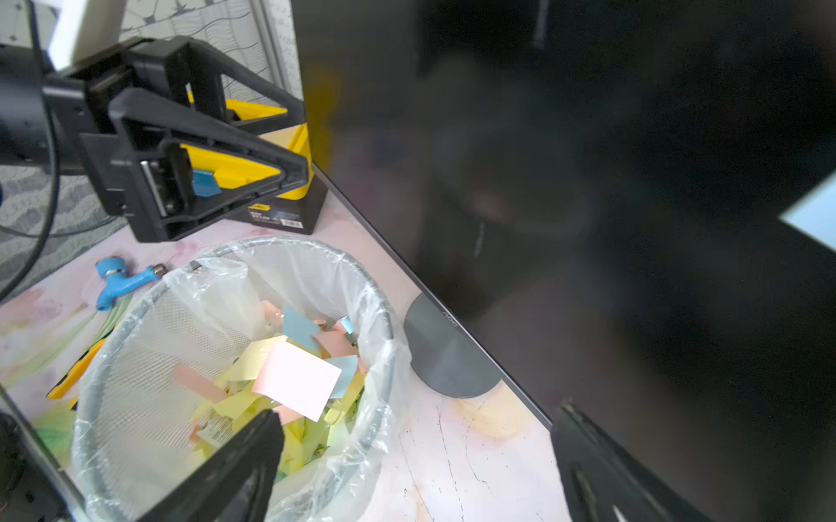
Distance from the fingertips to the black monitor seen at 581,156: 150 mm.
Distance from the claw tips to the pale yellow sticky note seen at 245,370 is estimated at 327 mm.
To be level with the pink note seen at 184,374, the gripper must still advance 152 mm.
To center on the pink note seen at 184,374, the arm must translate left.
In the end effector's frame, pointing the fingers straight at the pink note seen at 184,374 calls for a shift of 236 mm left and 147 mm down.
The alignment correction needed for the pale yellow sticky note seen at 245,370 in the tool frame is 201 mm left and 179 mm down.
